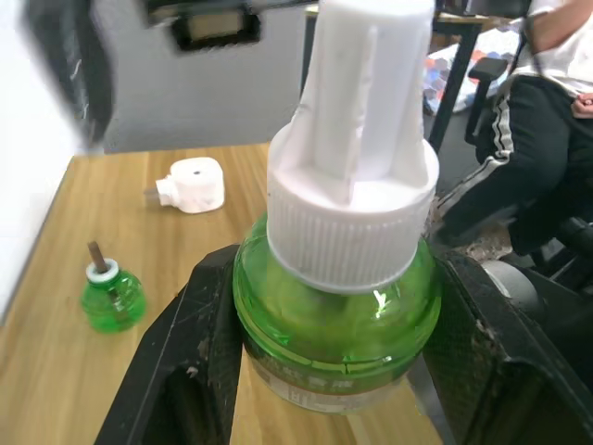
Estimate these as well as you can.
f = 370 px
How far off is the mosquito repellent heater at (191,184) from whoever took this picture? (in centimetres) 36.9
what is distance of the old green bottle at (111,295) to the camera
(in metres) 0.248
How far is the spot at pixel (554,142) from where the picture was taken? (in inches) 37.4
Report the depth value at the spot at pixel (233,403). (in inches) 2.7
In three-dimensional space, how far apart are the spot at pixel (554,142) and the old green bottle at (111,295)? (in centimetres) 110.4
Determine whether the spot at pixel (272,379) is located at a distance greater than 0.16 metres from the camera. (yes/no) no
